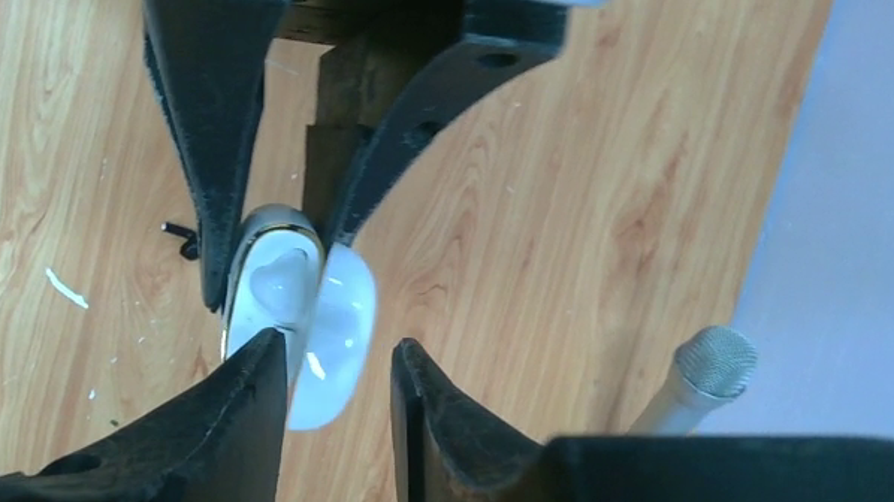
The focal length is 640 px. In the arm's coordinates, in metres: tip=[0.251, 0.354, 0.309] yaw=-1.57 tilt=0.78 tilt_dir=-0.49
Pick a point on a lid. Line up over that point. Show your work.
Lid: pixel (335, 345)
Where the gripper would land: (307, 323)
Gap right in the picture: about 0.005 m
Gap up in the picture: about -0.005 m
Picture right, in the arm's axes = (cos(yaw), sin(yaw)) = (cos(-1.57), sin(-1.57)) = (0.001, -1.000)
Picture up, in the arm's axes = (-sin(yaw), cos(yaw)) = (1.000, 0.001)
Move = gap right * picture right + gap up * picture up = 0.005 * (0.001, -1.000) + (-0.005) * (1.000, 0.001) = (-0.005, -0.005) m
Goal = tip + move = (0.251, 0.354) + (-0.005, -0.005) = (0.246, 0.349) m
Length of the move = sqrt((-0.005)^2 + (-0.005)^2) = 0.007 m
Already lined up (within 0.02 m)? 0.007 < 0.02, so yes
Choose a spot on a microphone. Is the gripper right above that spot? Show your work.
Microphone: pixel (707, 362)
Where the gripper would land: (307, 323)
Gap right in the picture: about 0.322 m
Gap up in the picture: about -0.102 m
Picture right, in the arm's axes = (cos(yaw), sin(yaw)) = (cos(-1.57), sin(-1.57)) = (0.001, -1.000)
Picture up, in the arm's axes = (-sin(yaw), cos(yaw)) = (1.000, 0.001)
Move = gap right * picture right + gap up * picture up = 0.322 * (0.001, -1.000) + (-0.102) * (1.000, 0.001) = (-0.102, -0.322) m
Goal = tip + move = (0.251, 0.354) + (-0.102, -0.322) = (0.149, 0.032) m
Length of the move = sqrt((-0.102)^2 + (-0.322)^2) = 0.338 m
Lined up (within 0.02 m)? 0.338 >= 0.02, so no
